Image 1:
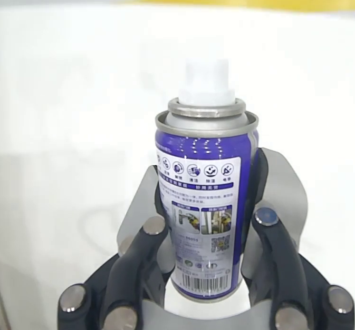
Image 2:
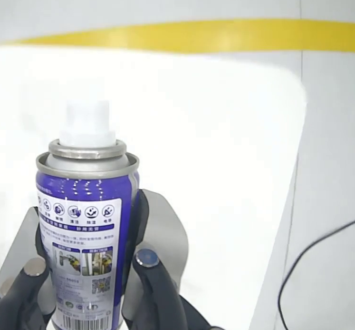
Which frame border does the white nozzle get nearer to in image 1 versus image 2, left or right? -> Right.
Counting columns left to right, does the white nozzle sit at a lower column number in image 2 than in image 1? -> Yes.
